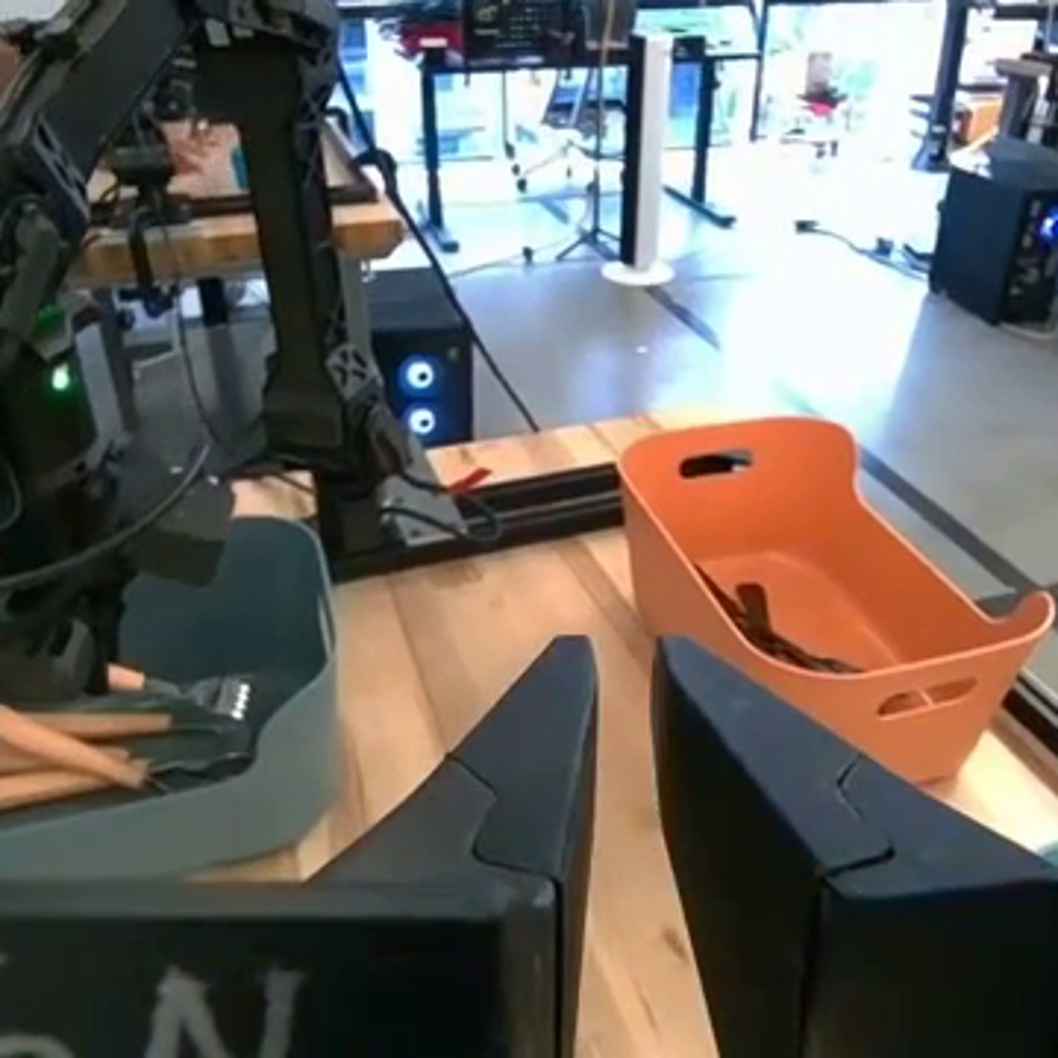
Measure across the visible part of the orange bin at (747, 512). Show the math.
Actual size ≈ 28.8 cm
Edges: (621, 457), (1013, 683)
Size in the image = √((1013 − 621)² + (683 − 457)²) = 452 px
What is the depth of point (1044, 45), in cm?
350.0
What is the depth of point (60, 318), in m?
0.413
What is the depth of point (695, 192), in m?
4.933
